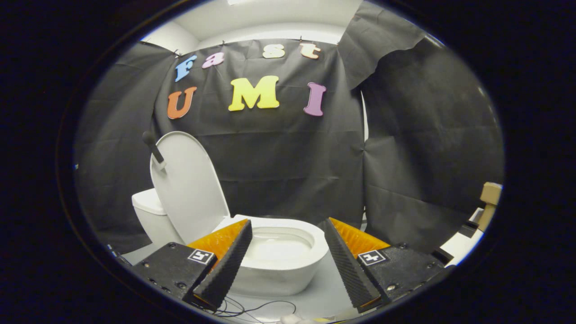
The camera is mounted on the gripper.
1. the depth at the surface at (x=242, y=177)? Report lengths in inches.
Approx. 42.9 inches
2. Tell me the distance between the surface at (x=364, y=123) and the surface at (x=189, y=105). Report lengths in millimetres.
Approx. 1469 millimetres
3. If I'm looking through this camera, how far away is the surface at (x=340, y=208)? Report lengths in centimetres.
Approx. 109.8 centimetres
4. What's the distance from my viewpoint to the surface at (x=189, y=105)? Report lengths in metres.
Approx. 0.939 metres
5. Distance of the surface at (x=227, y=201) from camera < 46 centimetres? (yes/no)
No
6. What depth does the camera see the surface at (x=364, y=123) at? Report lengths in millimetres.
Approx. 933 millimetres
